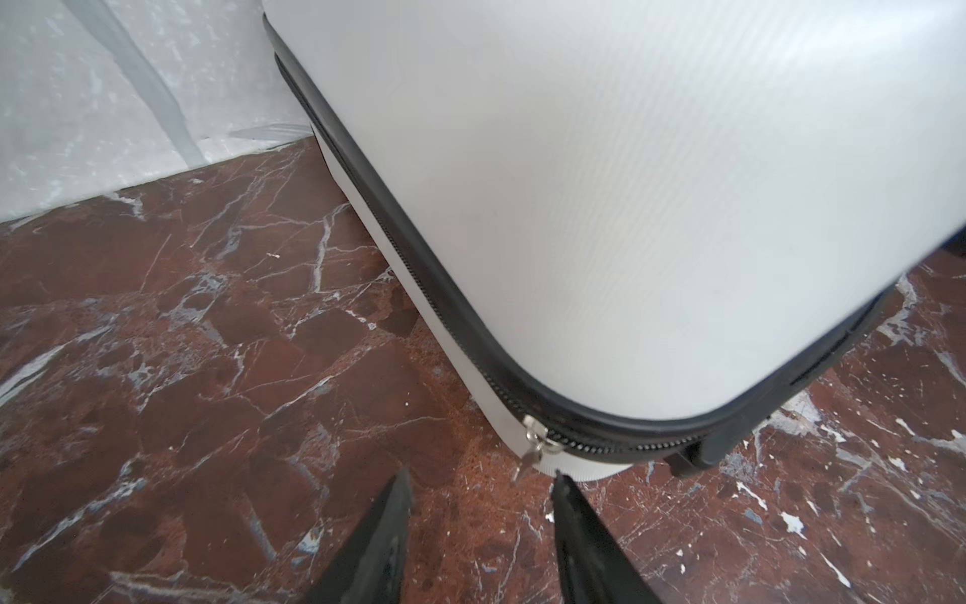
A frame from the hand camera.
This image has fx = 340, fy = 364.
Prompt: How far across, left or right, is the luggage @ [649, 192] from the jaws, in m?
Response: Right: 0.029 meters.

